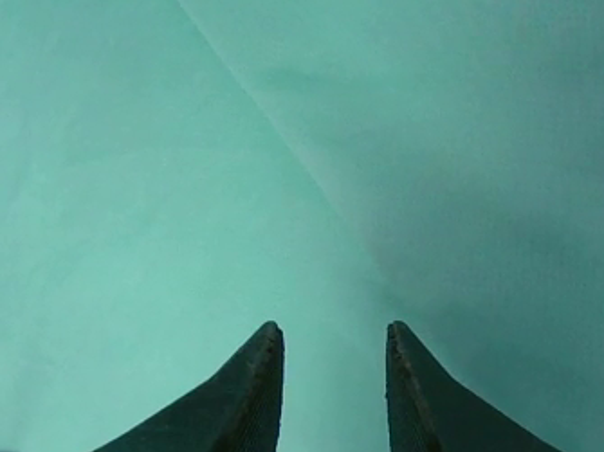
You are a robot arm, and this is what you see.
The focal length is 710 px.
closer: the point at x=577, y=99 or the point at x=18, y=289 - the point at x=577, y=99
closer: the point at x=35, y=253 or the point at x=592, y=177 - the point at x=592, y=177
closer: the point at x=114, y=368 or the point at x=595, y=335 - the point at x=595, y=335
